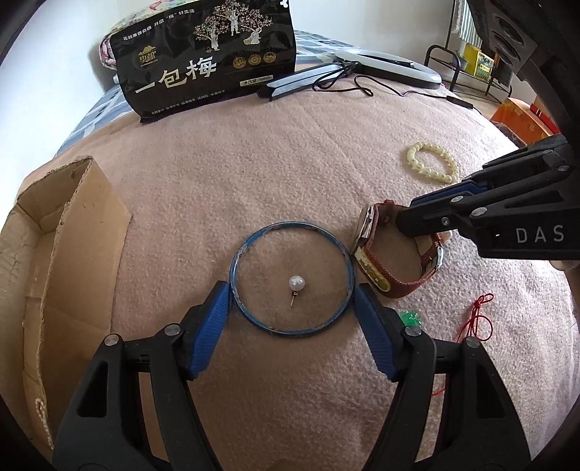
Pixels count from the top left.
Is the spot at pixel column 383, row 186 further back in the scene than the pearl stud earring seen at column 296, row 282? Yes
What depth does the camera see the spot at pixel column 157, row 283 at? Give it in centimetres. 11.8 cm
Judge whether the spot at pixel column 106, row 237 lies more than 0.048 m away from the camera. Yes
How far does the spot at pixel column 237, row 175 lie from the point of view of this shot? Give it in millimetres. 168 mm
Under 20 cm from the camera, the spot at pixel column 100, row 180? Yes
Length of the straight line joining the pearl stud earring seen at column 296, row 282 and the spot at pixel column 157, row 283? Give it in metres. 0.086 m
